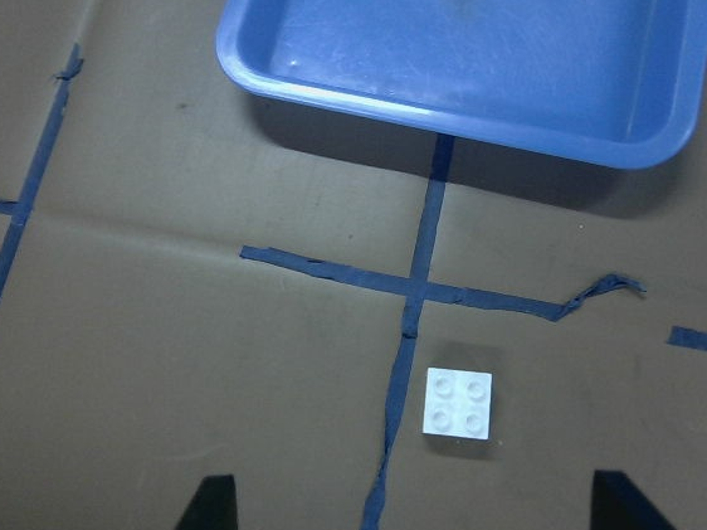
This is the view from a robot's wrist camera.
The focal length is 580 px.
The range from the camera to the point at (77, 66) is 15 inches.
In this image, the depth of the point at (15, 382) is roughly 13 inches.
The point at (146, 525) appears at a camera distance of 12 inches.
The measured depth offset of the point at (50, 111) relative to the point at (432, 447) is 3 inches.
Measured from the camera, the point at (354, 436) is 12 inches away.
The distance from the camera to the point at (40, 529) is 12 inches.
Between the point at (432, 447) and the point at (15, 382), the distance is 9 inches.
